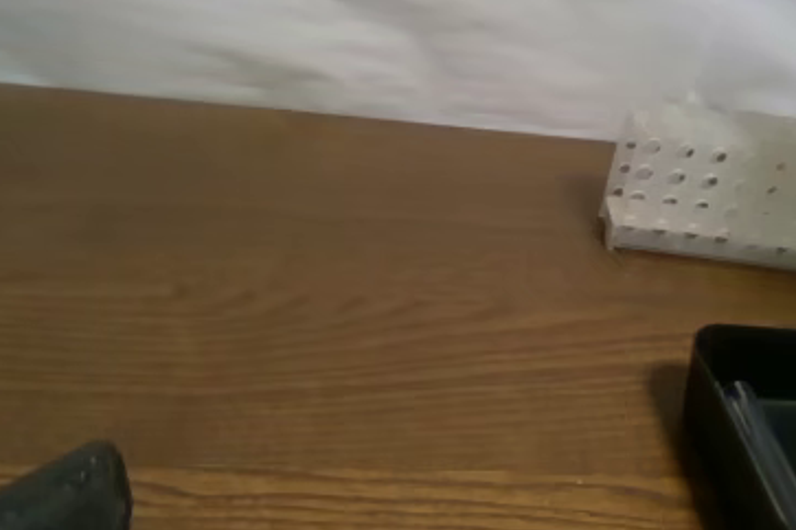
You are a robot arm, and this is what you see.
forward reach from the fingertips to the rack at <746, 189>: 37.5 cm
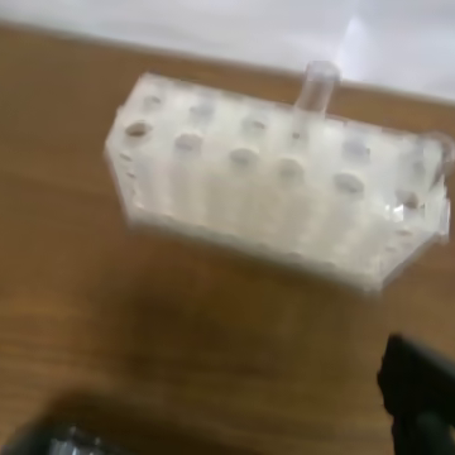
forward reach from the fingertips to the white rack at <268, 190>: 13.4 cm
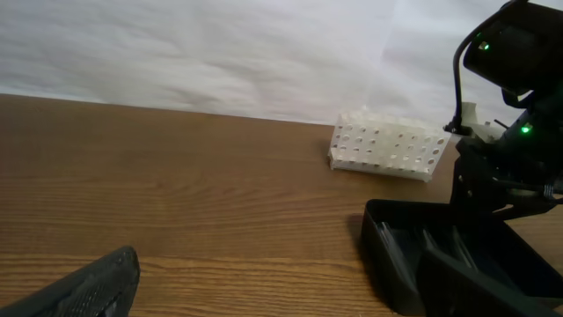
forward reach from the fingertips to the white rack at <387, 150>: 37.7 cm
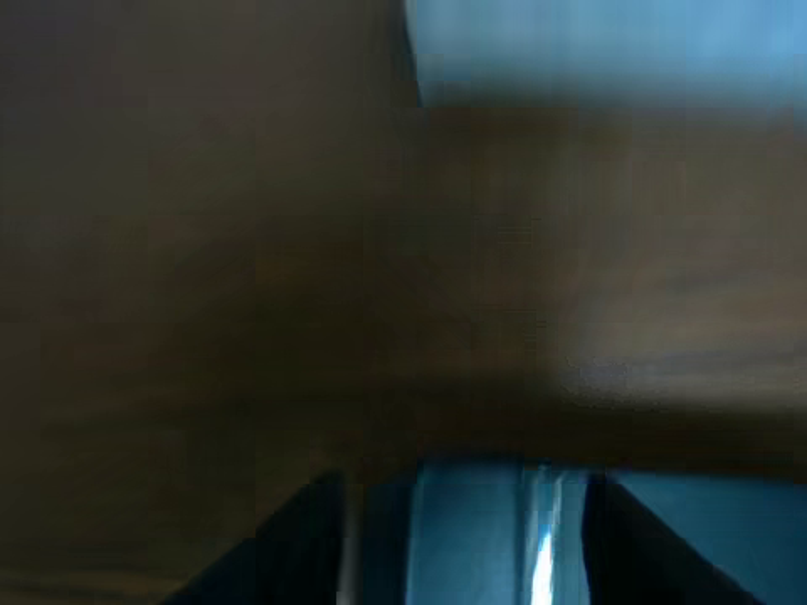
forward reach from the fingertips to the pale glassy tube at <545, 547>: 7.5 cm
